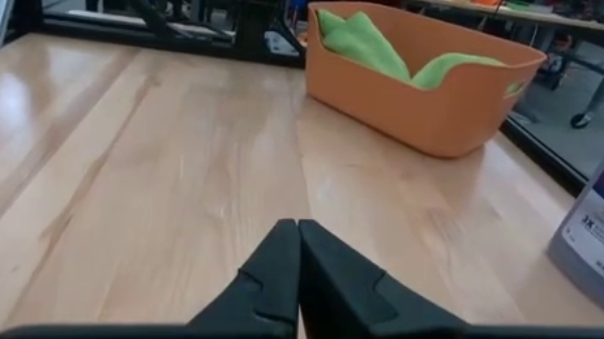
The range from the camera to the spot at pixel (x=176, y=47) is 67.2 centimeters.
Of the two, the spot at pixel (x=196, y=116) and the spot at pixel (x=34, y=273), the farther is the spot at pixel (x=196, y=116).
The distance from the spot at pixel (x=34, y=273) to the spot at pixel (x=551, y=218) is 45.1 centimeters.
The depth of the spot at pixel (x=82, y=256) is 27.0 centimeters.
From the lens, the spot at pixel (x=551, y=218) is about 43.9 centimeters away.
